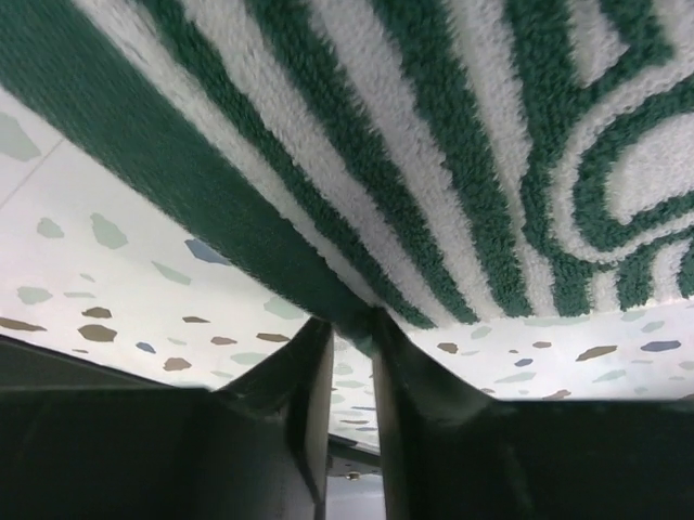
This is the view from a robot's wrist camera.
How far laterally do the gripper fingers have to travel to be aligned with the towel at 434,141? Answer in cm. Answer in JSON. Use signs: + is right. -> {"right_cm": 1.8}
